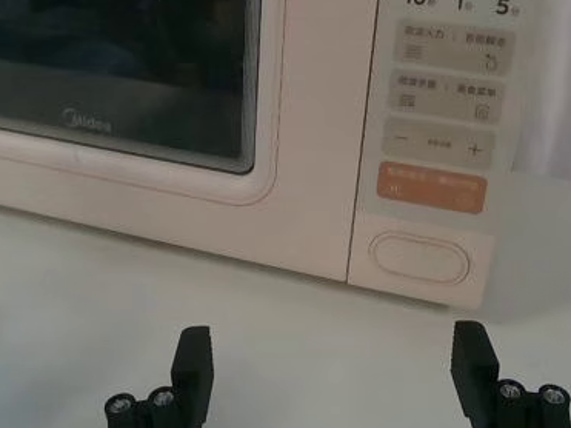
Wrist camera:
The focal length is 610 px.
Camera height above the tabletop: 24.0 cm
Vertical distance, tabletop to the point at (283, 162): 8.6 cm
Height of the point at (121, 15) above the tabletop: 15.8 cm
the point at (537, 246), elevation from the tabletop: 0.0 cm
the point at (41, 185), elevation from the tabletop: 3.5 cm
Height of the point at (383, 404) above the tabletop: 0.0 cm
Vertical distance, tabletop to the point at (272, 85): 13.1 cm
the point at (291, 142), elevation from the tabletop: 9.9 cm
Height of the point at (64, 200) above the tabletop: 2.7 cm
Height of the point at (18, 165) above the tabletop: 4.6 cm
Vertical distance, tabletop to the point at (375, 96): 13.5 cm
